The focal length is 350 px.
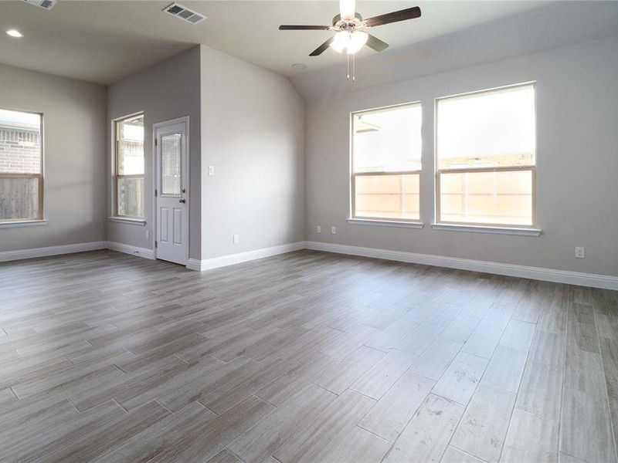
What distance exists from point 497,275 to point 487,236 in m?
0.53

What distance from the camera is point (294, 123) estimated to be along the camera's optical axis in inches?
245

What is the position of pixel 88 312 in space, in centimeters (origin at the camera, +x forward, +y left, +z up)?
(300, 191, -71)

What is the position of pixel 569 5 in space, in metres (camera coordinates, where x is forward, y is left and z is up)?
(3.62, -2.60, 2.26)

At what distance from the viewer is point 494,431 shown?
1.56 metres

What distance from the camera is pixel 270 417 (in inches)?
64.5

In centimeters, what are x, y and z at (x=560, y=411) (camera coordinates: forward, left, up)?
(171, -119, -85)

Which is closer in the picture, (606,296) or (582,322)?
(582,322)

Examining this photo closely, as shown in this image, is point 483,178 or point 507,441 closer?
point 507,441

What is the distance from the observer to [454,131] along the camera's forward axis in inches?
196

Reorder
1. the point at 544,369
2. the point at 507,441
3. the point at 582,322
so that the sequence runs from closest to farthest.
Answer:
the point at 507,441 → the point at 544,369 → the point at 582,322

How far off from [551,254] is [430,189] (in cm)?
167

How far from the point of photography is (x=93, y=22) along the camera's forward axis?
12.9 feet

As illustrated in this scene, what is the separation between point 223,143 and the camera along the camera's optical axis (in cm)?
497

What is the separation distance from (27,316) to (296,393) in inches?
99.5

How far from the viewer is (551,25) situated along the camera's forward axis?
388 centimetres

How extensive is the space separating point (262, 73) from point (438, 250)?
3.79m

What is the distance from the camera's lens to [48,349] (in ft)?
7.49

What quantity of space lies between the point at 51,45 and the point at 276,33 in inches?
117

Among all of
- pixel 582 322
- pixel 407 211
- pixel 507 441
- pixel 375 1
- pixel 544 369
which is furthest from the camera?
pixel 407 211

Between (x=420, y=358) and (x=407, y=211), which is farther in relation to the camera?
(x=407, y=211)

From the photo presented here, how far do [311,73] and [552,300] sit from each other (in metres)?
4.54

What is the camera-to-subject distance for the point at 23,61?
502 cm
